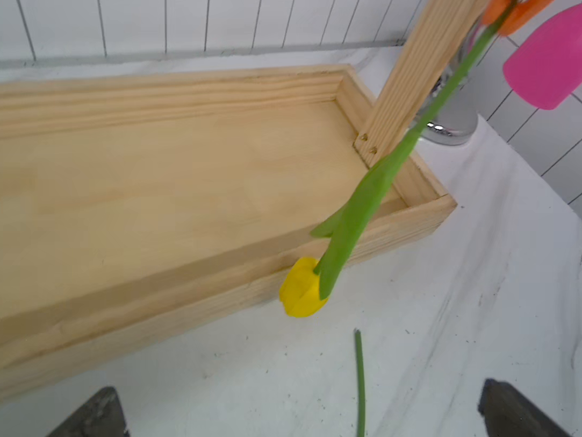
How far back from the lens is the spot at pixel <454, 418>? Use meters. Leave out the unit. 0.325
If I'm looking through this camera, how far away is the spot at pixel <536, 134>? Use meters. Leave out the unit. 0.600
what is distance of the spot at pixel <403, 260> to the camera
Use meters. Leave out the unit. 0.404
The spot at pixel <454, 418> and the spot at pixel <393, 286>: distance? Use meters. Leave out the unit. 0.118
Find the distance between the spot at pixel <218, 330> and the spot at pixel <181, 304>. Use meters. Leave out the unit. 0.043
